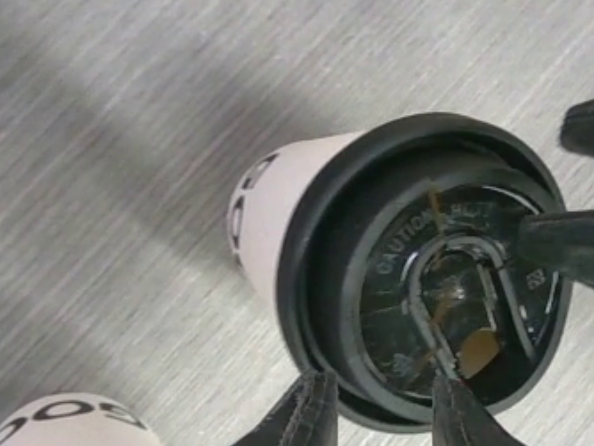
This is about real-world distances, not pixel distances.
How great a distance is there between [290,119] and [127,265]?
8.4 cm

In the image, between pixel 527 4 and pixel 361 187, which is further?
pixel 527 4

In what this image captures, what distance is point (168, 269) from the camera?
276mm

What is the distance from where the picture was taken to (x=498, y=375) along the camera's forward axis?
18.5 centimetres

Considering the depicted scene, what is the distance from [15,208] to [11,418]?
7.4cm

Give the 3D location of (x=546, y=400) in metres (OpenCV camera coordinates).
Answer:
(0.133, 0.094, 0.352)

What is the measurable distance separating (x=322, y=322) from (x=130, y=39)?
0.464 feet

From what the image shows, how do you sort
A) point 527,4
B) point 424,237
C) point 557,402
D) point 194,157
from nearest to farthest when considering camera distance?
point 424,237 < point 194,157 < point 527,4 < point 557,402

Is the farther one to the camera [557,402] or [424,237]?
[557,402]

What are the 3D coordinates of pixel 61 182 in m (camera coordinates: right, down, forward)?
(-0.081, -0.013, 0.260)

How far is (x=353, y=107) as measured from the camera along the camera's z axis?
0.957ft

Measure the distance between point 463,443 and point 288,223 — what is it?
0.288 feet

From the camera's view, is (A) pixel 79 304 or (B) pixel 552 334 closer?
(B) pixel 552 334

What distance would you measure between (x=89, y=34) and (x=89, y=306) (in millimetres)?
95

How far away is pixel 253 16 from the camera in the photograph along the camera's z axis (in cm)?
27.3

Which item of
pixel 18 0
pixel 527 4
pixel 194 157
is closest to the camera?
pixel 18 0

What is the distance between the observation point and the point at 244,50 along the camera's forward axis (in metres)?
0.274

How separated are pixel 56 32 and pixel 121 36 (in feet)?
0.068

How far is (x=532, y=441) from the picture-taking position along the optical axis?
13.90 inches

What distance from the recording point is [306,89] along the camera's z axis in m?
0.284

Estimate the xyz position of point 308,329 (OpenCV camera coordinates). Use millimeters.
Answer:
(3, 27, 173)

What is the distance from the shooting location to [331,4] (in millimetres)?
282

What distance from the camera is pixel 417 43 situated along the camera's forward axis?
0.974 ft
